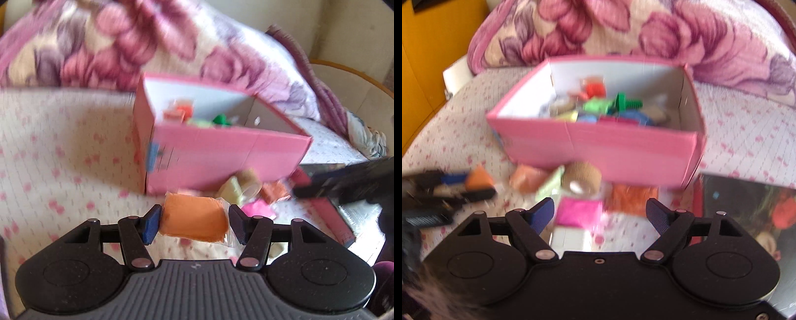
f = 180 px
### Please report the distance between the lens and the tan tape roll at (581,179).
216 mm

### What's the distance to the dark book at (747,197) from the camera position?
175 mm

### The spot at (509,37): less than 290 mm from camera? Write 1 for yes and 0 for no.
0

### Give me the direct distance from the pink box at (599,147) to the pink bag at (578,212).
84 mm

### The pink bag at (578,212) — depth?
216 mm

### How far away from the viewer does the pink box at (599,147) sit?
201 mm

